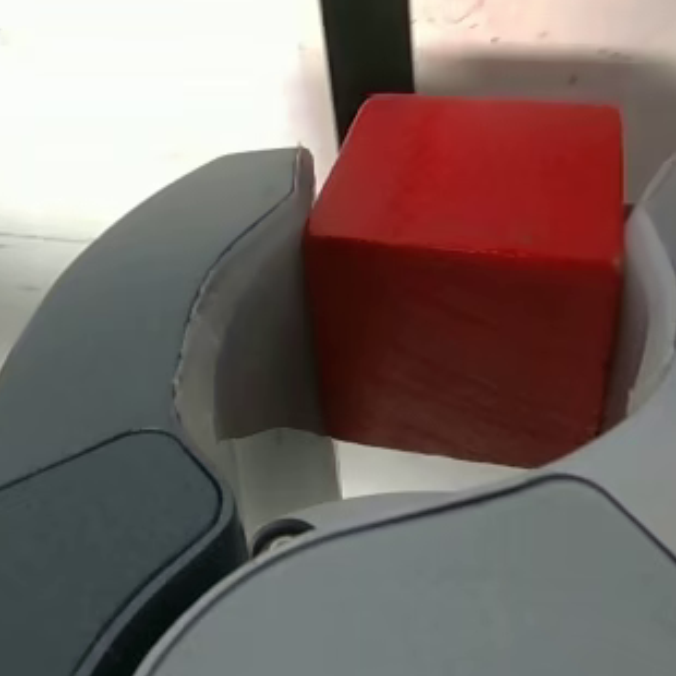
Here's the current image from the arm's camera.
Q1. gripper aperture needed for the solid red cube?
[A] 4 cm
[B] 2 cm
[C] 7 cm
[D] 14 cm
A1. [A]

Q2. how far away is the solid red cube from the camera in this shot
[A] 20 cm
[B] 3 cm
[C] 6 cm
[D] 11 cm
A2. [D]

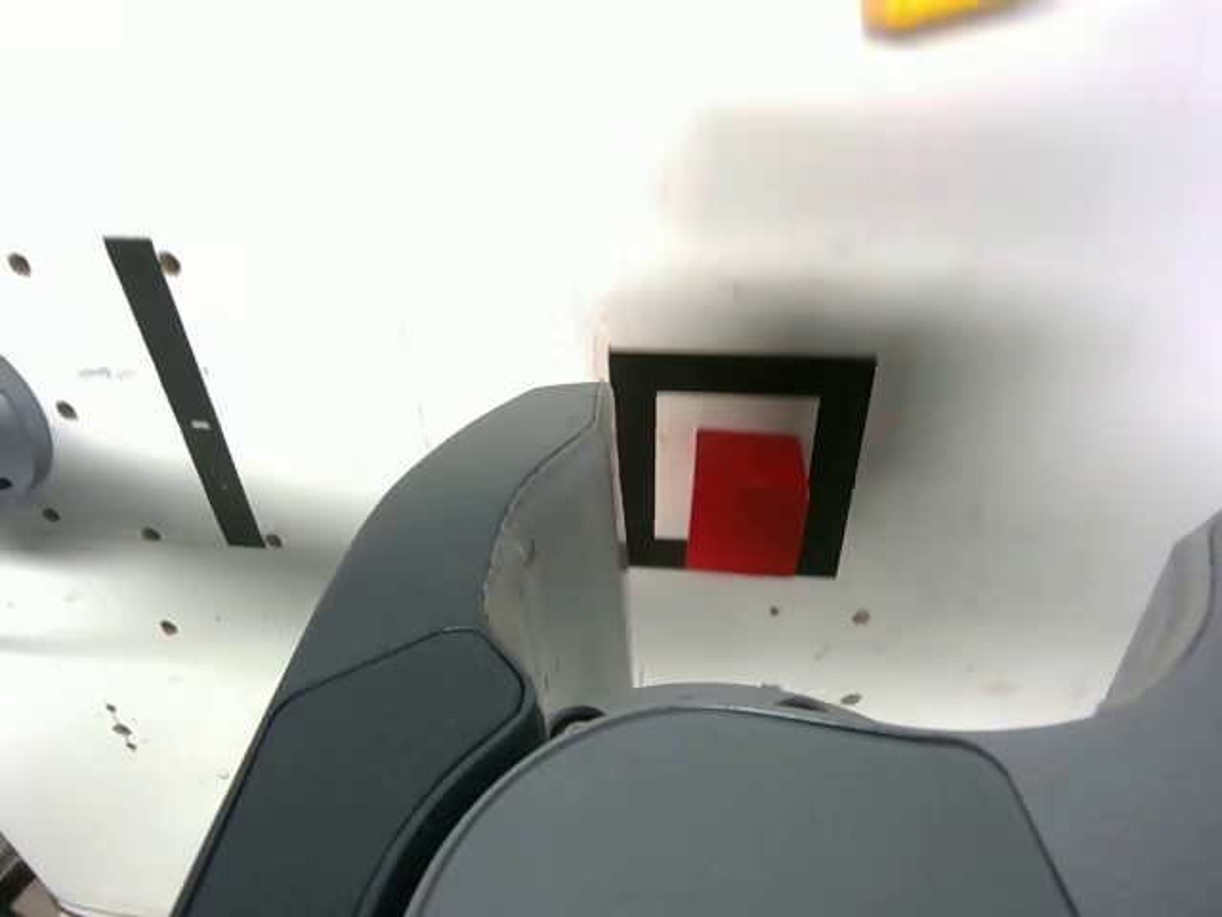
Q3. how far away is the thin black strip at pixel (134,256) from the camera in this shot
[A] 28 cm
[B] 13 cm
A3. [A]

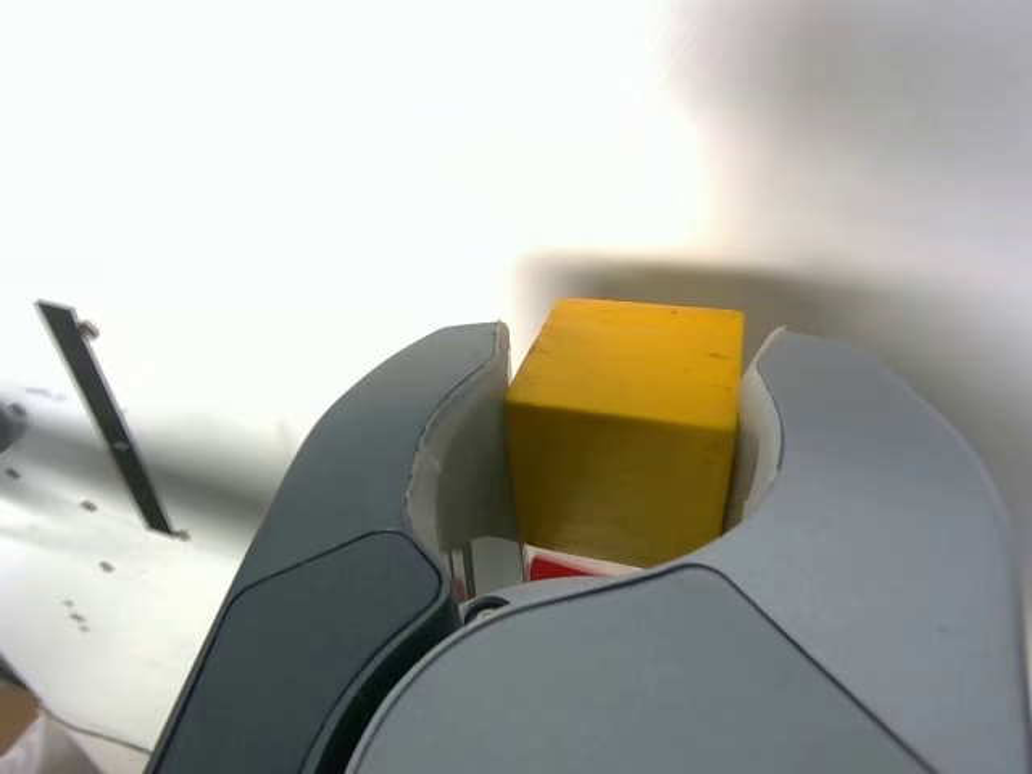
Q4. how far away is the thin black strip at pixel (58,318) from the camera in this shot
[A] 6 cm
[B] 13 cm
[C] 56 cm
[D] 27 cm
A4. [D]

